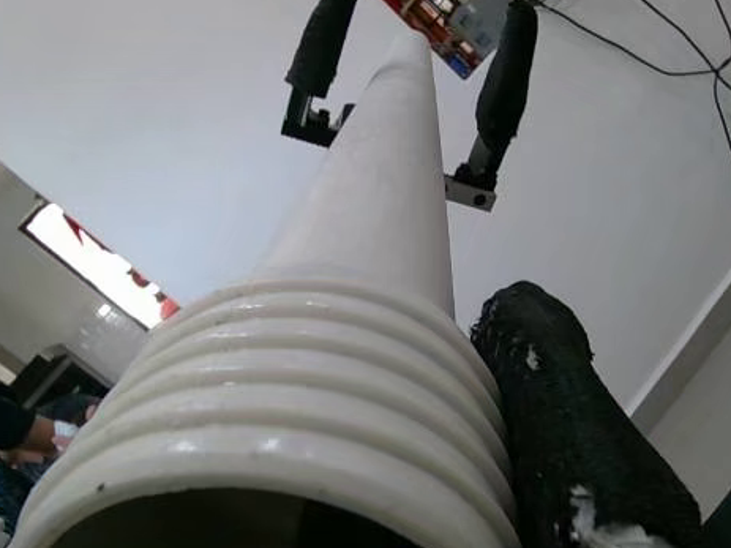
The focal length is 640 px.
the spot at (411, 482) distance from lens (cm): 6.0
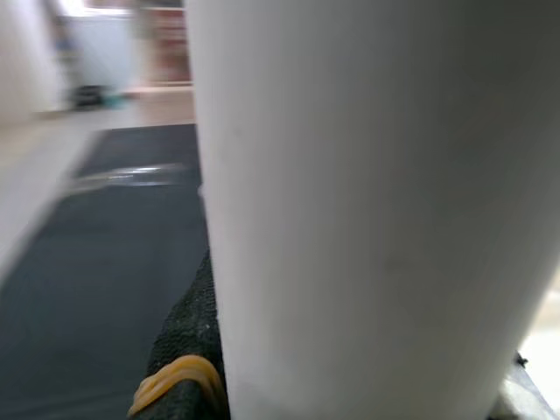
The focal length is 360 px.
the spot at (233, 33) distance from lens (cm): 4.3
